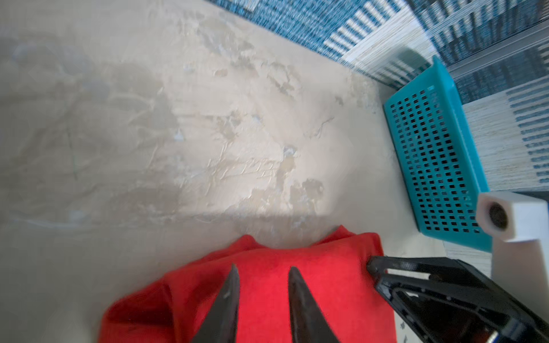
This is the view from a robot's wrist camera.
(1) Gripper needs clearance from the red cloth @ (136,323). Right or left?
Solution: right
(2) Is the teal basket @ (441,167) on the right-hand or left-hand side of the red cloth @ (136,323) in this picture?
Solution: right
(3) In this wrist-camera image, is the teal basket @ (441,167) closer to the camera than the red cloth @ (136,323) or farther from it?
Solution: farther
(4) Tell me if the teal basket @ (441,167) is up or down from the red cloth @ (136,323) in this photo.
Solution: up
